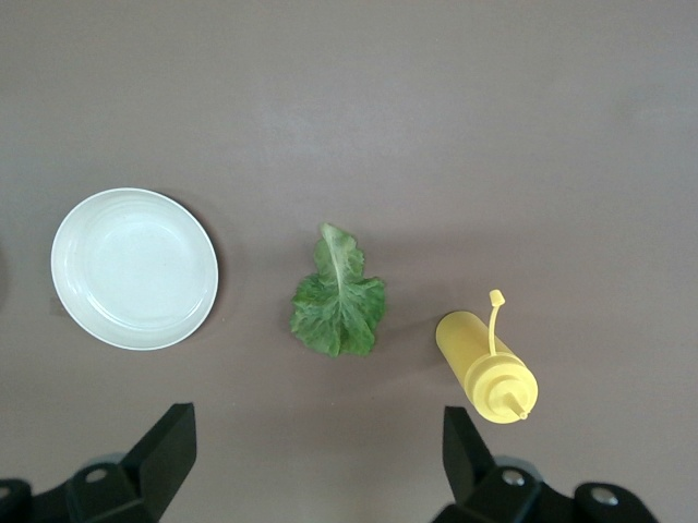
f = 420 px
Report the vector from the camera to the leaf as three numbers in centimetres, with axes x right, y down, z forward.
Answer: (-1.6, 5.1, 52.2)
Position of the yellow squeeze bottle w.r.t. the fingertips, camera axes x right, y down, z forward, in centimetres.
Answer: (14.5, 5.2, 21.6)
